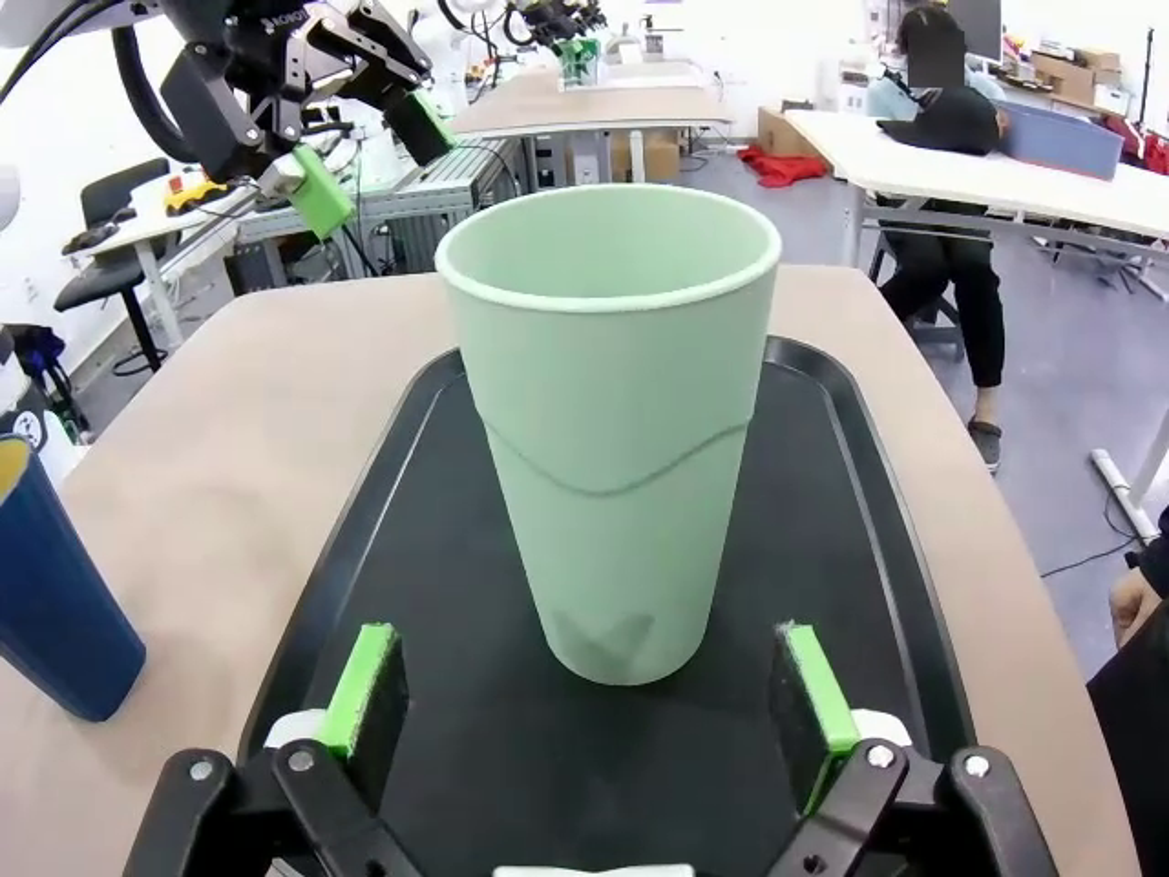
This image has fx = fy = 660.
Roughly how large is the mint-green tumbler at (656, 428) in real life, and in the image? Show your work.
Real span ≈ 14.9 cm
Edge pixels: (590, 186), (708, 614)
Span in the image = sqrt((708 - 590)^2 + (614 - 186)^2) = 444 px
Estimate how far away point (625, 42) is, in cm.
280.8
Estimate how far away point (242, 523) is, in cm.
32.4
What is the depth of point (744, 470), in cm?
32.6
